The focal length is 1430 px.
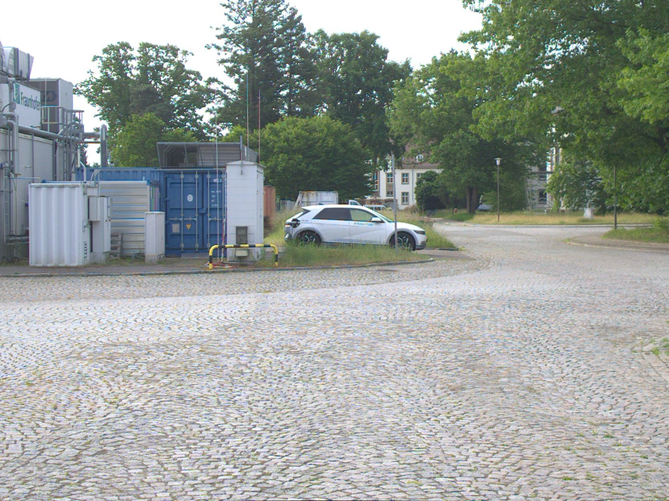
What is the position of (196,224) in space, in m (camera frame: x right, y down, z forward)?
(-3.99, -0.73, 41.32)

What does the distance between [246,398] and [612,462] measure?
12.3 ft

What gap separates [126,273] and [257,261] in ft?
13.7

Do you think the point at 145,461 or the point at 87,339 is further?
the point at 87,339

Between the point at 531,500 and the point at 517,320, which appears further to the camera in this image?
the point at 517,320

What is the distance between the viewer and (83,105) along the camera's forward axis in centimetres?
4661

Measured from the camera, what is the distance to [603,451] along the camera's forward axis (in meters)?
9.66

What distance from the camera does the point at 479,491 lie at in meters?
7.96

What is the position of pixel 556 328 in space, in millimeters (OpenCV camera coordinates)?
(3020, 1060, 19539)

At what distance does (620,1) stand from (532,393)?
48211mm

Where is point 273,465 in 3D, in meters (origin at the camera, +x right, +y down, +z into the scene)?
(-0.37, 1.30, 8.70)

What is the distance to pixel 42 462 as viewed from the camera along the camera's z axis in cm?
881

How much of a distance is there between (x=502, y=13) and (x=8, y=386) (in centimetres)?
5219

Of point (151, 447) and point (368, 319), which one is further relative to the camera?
point (368, 319)

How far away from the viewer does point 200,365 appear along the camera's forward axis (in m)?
14.1

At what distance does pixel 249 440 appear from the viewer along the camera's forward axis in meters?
9.74

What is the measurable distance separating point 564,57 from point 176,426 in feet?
162

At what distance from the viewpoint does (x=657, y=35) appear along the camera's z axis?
4980cm

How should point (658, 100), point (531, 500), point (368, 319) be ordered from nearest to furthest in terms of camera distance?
point (531, 500) → point (368, 319) → point (658, 100)

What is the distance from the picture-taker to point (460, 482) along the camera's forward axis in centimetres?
823

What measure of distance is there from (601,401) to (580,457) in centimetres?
315

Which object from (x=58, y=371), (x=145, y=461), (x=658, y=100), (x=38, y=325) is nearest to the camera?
(x=145, y=461)

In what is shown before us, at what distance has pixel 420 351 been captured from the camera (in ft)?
53.3
